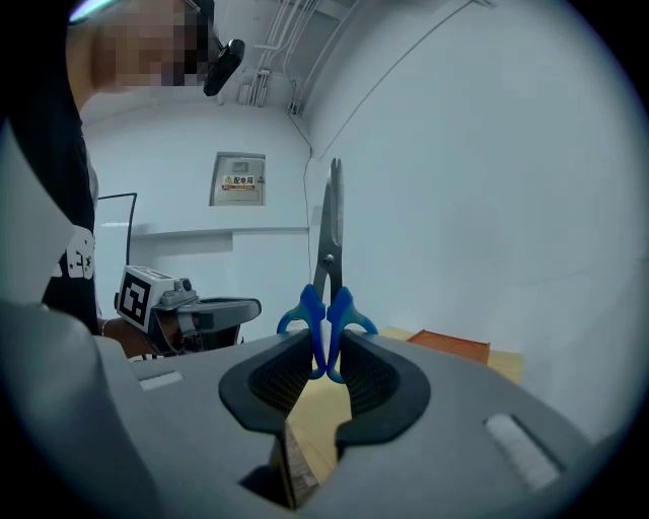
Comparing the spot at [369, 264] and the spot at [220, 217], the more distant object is the spot at [220, 217].
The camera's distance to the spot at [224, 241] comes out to 118.0 cm.
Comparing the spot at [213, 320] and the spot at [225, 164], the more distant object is the spot at [225, 164].
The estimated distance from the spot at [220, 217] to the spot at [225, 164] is 55.8 cm.
